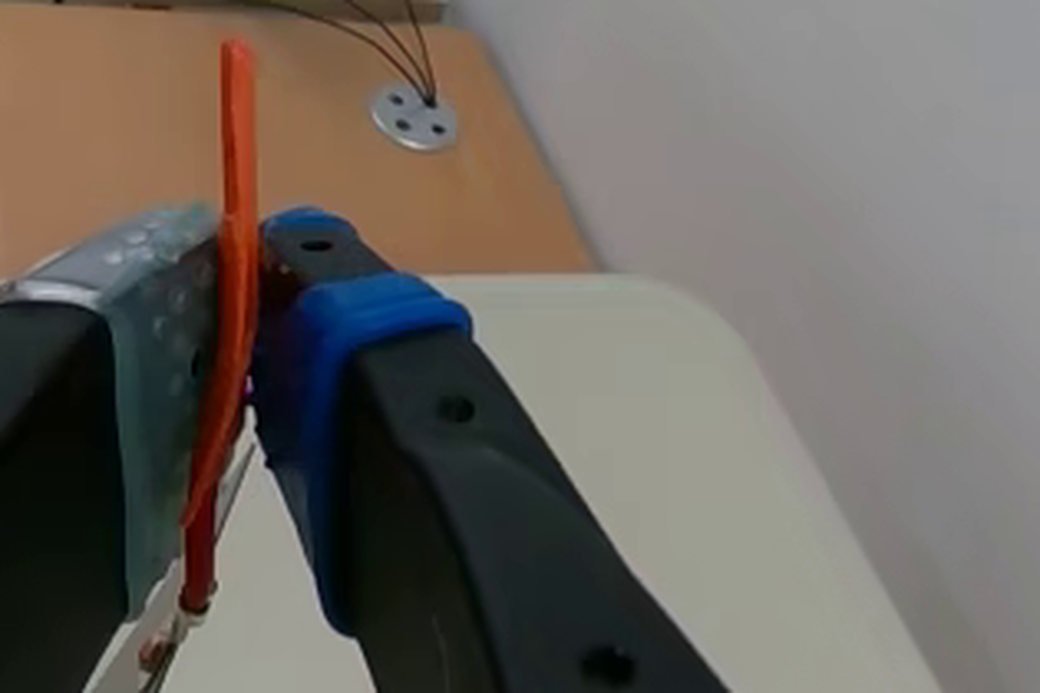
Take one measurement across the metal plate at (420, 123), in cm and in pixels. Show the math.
True size: about 7.0 cm
Opposite edges: (375, 103), (457, 137)
Apparent size = sqrt((457 - 375)^2 + (137 - 103)^2) = 89 px
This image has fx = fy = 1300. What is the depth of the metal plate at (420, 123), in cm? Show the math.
Distance from the camera = focal length * true size / apparent size = 1300 * 7.0 / 89 = 102.2 cm
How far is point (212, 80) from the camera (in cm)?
97.8
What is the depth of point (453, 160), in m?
0.999
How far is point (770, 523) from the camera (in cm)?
55.5
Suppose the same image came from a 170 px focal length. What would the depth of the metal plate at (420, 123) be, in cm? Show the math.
Distance from the camera = focal length * true size / apparent size = 170 * 7.0 / 89 = 13.4 cm
